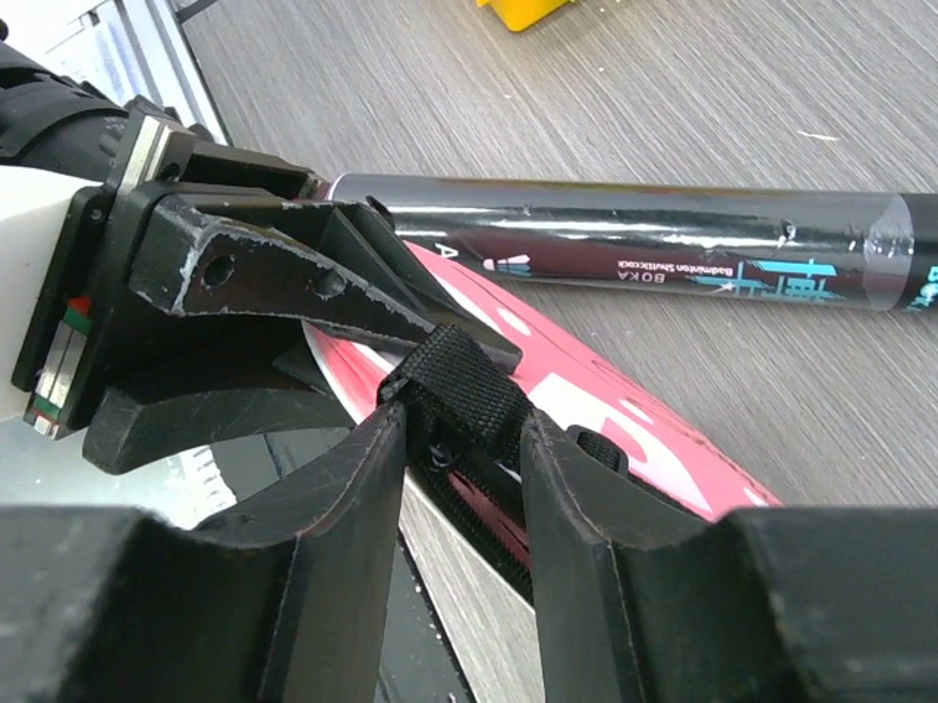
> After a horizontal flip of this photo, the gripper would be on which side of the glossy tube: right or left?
Right.
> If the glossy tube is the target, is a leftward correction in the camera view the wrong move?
Yes.
